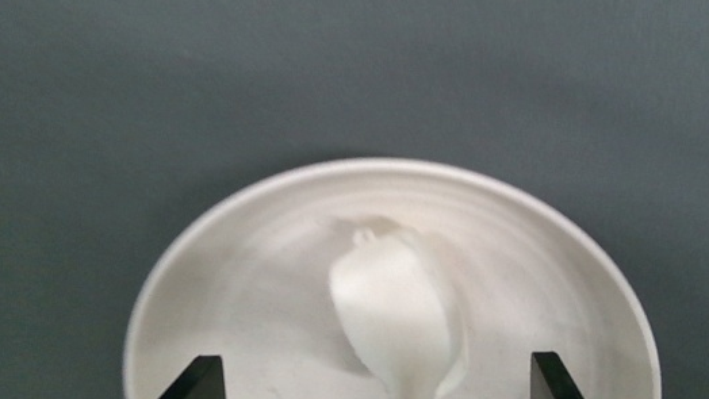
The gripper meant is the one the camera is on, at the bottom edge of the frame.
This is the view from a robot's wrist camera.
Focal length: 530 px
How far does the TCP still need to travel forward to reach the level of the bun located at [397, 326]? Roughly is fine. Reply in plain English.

Moving straight along its axis, the tool tip reaches the level of the bun located at [397, 326] after 3 centimeters.

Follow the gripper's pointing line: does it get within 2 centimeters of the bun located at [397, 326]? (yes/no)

Yes

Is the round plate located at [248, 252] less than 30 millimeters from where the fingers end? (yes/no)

No

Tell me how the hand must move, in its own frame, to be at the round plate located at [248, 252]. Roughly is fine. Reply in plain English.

The hand-frame displacement from the fingertips to the round plate located at [248, 252] is 5 centimeters to the left, 4 centimeters up and 3 centimeters forward.

